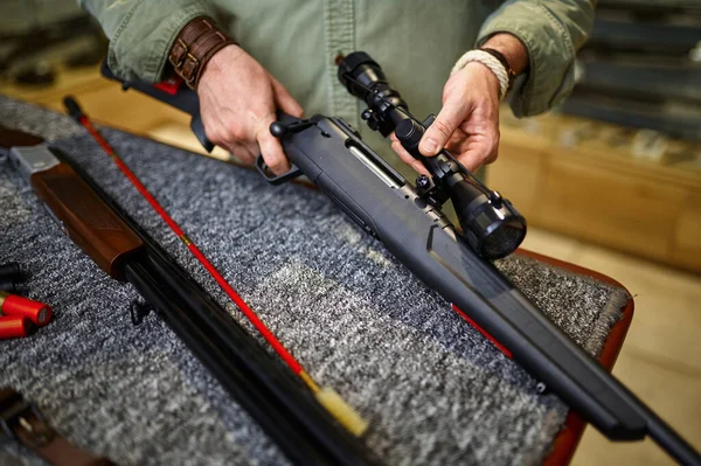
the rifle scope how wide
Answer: approximately 1.7 inches
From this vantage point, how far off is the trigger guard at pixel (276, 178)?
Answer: approximately 38.8 inches
